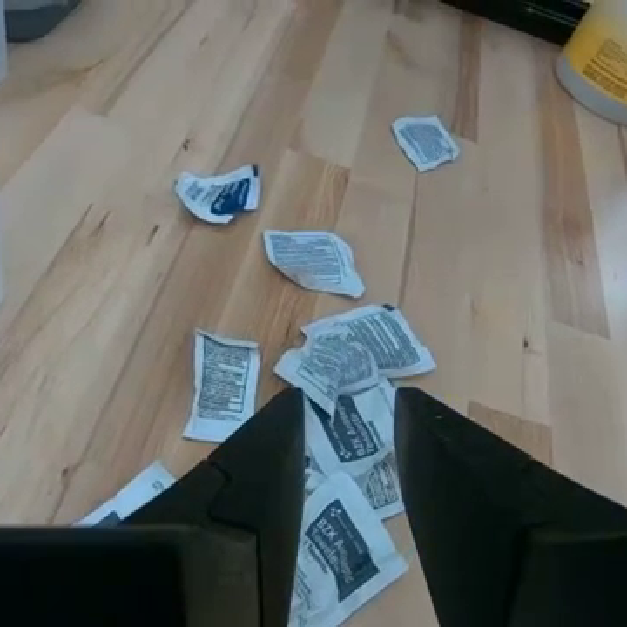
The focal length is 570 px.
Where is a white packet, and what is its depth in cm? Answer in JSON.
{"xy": [225, 357], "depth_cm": 25.9}
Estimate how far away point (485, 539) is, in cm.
6.7
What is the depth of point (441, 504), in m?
0.081
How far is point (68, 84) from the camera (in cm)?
34.8
